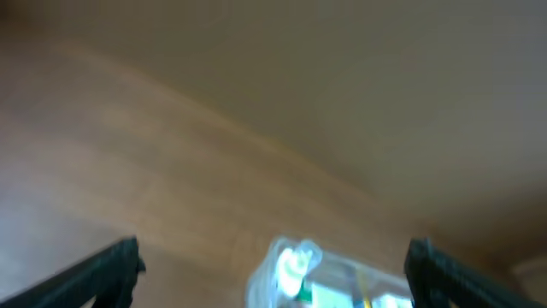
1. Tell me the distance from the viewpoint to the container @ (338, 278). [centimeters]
42.1 cm.
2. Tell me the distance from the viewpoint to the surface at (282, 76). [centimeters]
60.9 cm.
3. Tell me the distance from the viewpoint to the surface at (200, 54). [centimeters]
59.9 cm.
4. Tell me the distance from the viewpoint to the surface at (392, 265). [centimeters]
60.0 cm.
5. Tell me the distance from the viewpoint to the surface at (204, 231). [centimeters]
43.0 cm.
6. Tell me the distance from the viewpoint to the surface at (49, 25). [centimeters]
59.4 cm.
